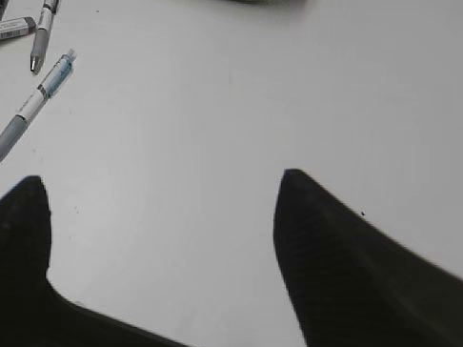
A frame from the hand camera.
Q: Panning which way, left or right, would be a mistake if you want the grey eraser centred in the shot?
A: right
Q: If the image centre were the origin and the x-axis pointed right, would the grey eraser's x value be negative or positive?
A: negative
